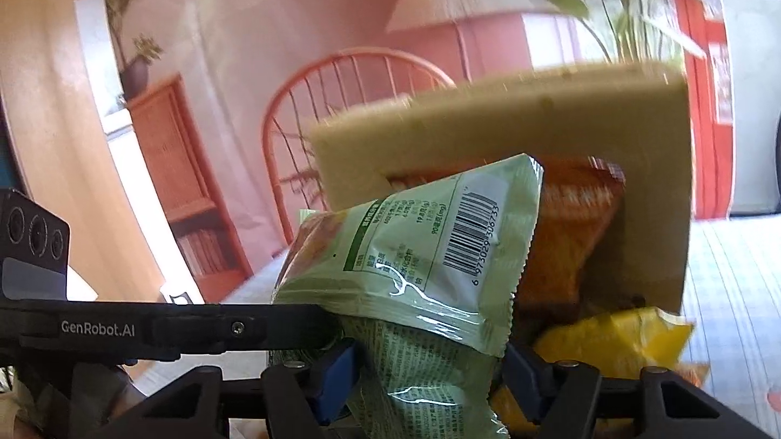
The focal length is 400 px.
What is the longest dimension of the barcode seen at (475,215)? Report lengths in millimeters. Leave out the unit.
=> 29
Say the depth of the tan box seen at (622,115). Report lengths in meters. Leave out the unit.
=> 0.210
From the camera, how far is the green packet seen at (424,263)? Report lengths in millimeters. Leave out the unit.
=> 137
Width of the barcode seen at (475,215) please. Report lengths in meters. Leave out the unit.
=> 0.013
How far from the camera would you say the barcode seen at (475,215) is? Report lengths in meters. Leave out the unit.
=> 0.142
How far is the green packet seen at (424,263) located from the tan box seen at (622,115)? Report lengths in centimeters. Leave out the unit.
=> 16.0
